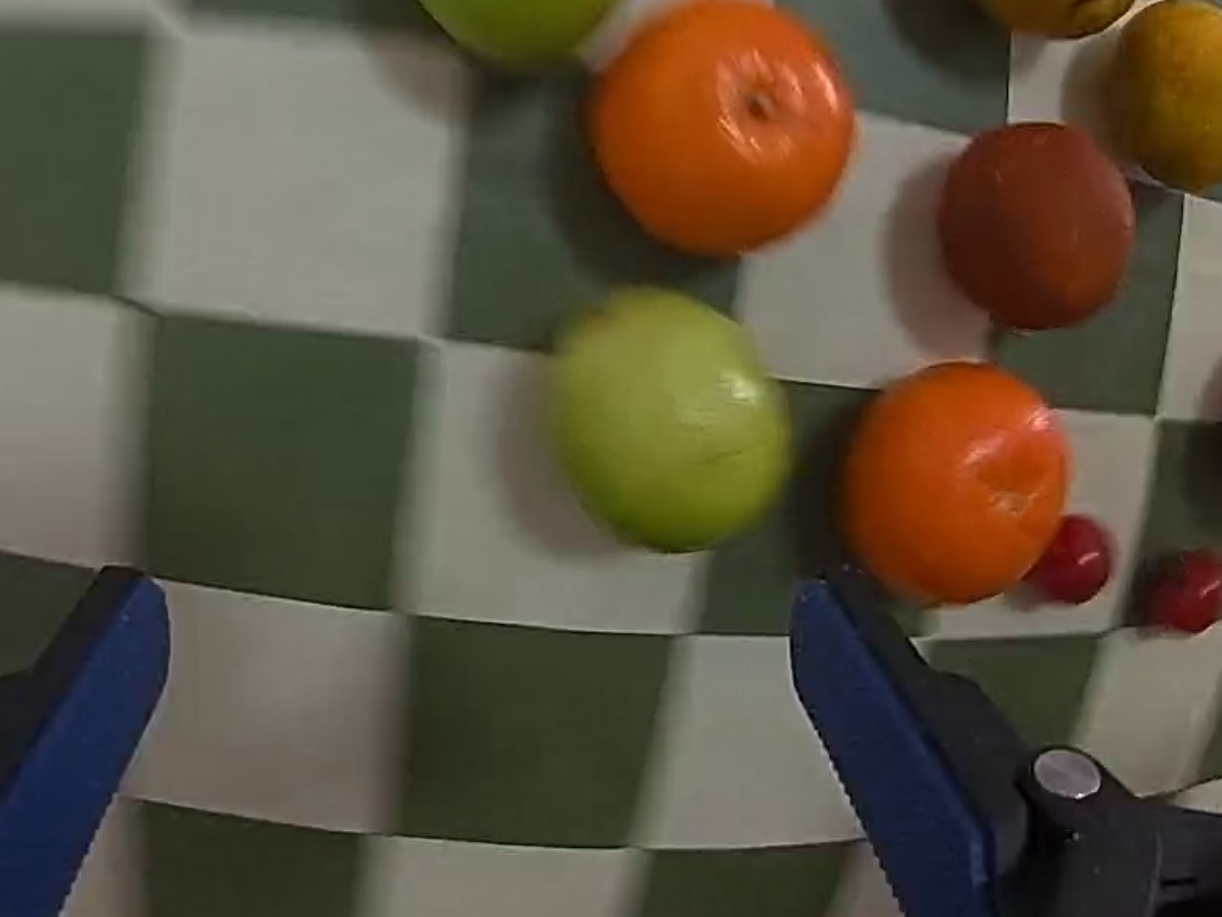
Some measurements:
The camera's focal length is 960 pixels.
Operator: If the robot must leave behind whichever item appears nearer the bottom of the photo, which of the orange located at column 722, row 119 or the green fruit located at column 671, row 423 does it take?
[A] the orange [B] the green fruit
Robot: A
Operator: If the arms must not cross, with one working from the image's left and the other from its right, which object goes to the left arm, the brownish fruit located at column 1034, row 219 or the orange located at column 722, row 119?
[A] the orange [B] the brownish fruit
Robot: A
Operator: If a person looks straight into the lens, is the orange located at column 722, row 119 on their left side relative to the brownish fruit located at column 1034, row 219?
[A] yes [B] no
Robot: B
